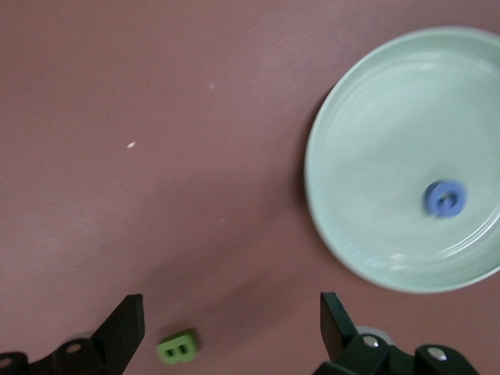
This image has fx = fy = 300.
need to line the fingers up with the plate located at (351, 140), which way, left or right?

Right.

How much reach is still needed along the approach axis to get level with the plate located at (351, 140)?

91 millimetres.

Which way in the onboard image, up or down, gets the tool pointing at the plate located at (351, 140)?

Up.

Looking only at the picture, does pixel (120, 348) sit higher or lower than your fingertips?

Lower.

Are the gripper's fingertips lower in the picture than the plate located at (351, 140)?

Yes.

